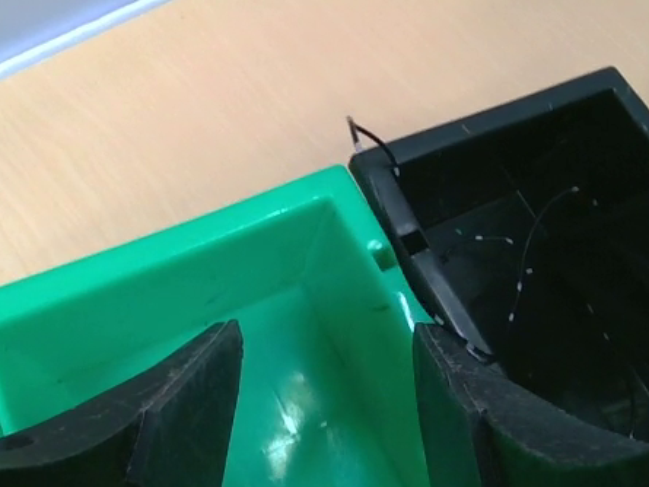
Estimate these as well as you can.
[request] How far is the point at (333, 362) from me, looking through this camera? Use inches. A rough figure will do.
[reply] 9 in
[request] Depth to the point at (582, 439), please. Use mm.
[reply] 69 mm
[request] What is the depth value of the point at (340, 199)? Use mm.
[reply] 182 mm
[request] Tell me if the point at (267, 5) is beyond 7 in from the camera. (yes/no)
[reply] yes
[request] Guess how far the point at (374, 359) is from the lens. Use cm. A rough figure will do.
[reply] 20 cm
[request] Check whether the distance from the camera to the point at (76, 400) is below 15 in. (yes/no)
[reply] yes
